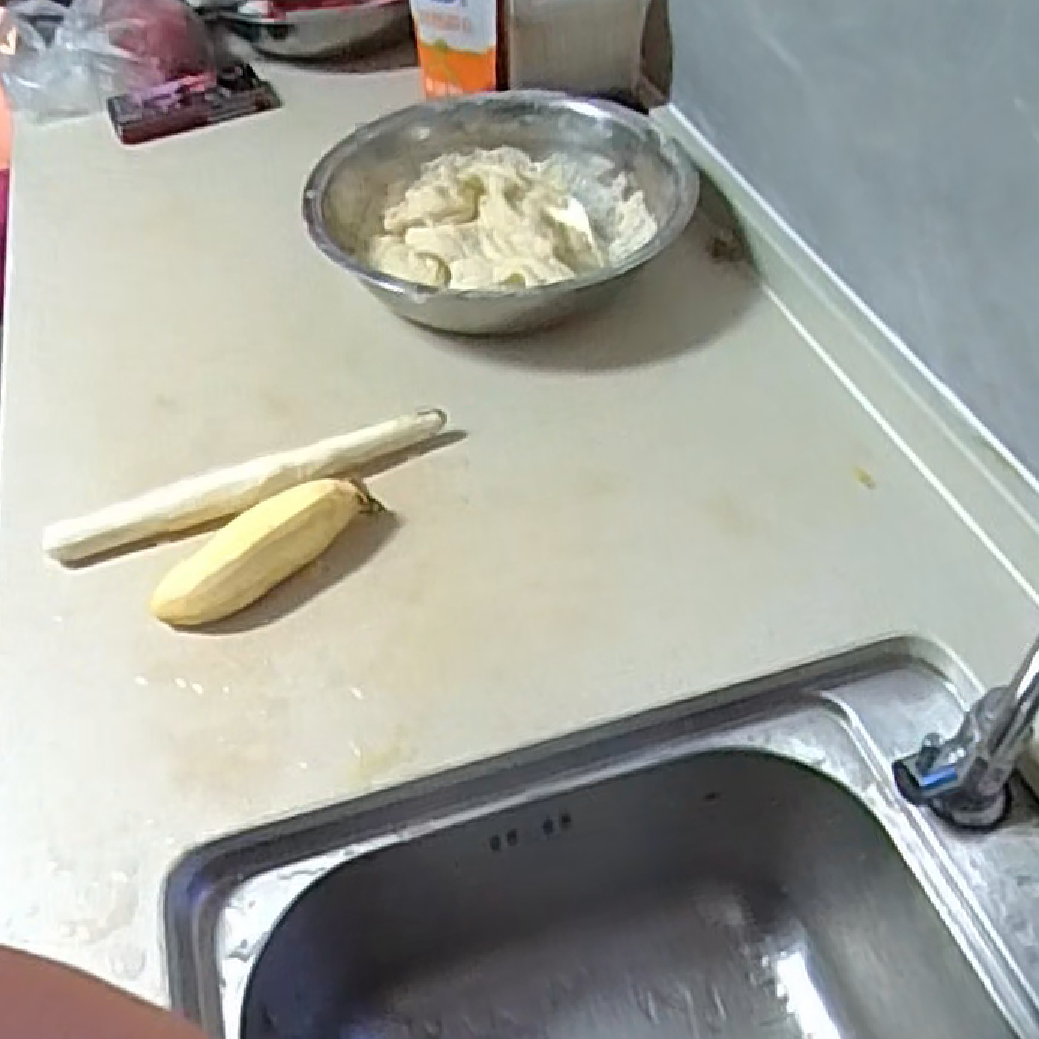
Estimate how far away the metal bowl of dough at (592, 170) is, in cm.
82.4
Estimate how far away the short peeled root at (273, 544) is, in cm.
62.1
